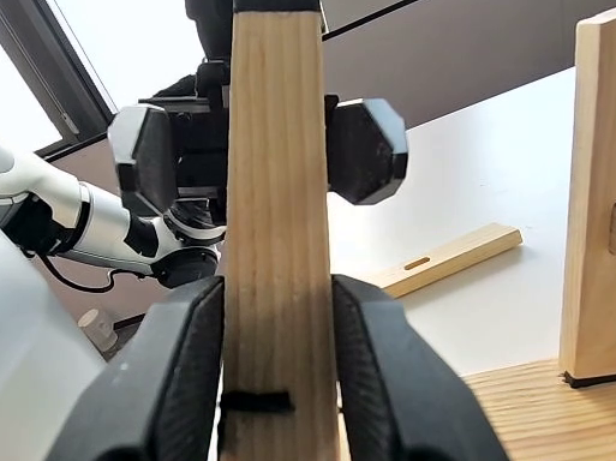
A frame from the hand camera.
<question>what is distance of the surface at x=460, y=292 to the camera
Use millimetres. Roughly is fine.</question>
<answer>It's roughly 370 millimeters from the lens.</answer>
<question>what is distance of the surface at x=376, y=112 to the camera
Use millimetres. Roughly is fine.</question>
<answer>It's roughly 114 millimeters from the lens.</answer>
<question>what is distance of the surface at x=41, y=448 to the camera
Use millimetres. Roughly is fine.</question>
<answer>It's roughly 180 millimeters from the lens.</answer>
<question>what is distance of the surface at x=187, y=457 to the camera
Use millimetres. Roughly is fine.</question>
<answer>It's roughly 61 millimeters from the lens.</answer>
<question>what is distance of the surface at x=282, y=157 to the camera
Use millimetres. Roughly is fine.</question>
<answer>It's roughly 113 millimeters from the lens.</answer>
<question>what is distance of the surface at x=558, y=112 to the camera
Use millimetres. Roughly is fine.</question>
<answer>It's roughly 636 millimeters from the lens.</answer>
